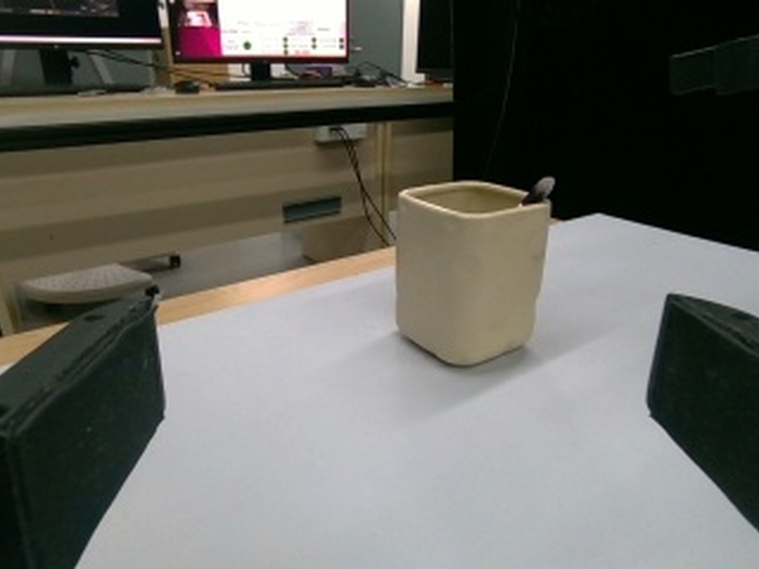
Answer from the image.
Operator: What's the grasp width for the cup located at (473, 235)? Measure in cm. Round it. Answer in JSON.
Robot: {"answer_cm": 10}
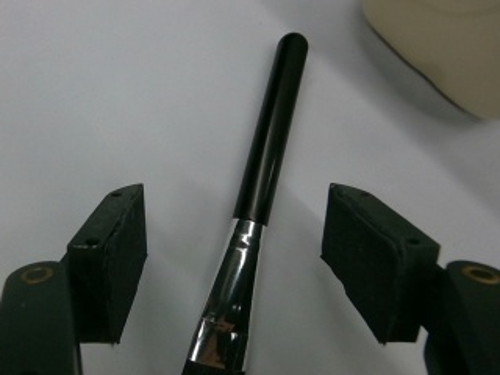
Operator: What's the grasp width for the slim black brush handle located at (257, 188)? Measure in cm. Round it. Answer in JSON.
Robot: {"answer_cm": 1}
